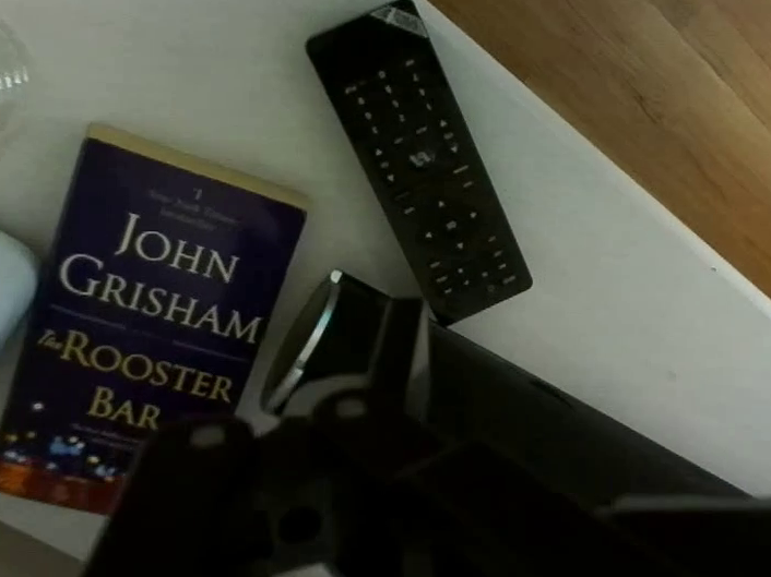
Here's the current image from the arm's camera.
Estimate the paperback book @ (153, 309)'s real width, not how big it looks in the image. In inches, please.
I'd say 4.1in.
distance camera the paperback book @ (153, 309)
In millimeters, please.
That's 386mm.
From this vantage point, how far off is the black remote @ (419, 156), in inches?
Its depth is about 15.3in.
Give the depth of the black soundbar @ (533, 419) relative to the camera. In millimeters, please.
Somewhere near 416mm.
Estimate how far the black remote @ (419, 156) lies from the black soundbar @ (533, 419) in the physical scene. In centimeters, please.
roughly 14.8cm
